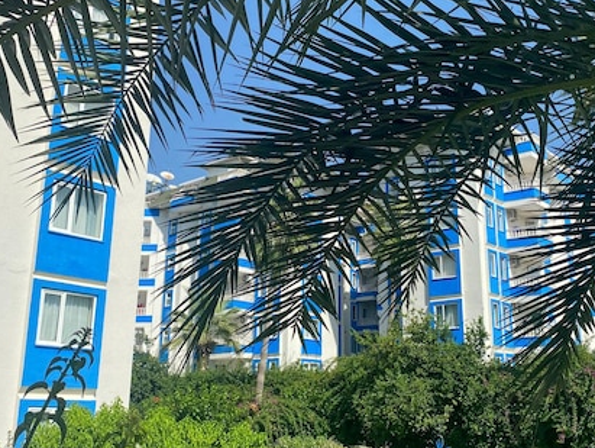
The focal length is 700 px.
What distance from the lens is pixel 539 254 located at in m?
3.81

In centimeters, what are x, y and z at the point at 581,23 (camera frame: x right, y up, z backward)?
(110, 78, -267)

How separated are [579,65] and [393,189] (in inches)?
50.1

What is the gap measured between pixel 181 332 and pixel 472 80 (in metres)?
1.95

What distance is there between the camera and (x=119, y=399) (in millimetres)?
13101

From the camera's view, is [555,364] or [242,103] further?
[555,364]

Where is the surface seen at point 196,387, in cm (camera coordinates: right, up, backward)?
(-323, -522, -2237)

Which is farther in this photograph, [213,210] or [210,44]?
[213,210]

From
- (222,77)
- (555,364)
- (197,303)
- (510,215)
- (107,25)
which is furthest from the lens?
(510,215)

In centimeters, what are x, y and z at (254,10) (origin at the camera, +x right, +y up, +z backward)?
(-18, 88, -289)

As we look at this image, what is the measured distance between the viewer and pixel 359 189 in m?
3.52

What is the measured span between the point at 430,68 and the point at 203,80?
98 cm

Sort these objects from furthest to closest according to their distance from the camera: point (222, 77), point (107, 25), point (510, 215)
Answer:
point (510, 215) → point (222, 77) → point (107, 25)

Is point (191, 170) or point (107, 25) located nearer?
point (107, 25)

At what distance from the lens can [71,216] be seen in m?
14.4

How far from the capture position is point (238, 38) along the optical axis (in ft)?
10.0

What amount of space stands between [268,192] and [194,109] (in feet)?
1.75

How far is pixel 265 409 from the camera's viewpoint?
58.9 ft

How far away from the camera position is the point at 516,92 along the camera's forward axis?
2.97 m

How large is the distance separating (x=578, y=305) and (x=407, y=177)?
4.63 ft

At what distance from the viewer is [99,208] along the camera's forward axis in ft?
48.7

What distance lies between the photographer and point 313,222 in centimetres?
360

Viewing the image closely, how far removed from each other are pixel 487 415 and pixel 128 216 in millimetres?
8894
